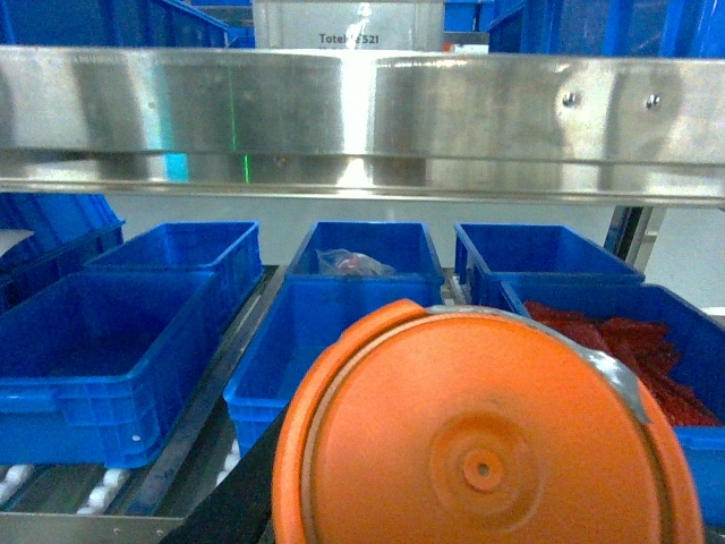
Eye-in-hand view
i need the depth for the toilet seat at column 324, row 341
The camera can't see the toilet seat from here.
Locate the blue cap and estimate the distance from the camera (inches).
I can't see the blue cap here.
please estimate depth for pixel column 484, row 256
Approximately 54.8 inches.
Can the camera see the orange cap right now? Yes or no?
yes
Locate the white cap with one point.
I can't find the white cap in this picture.
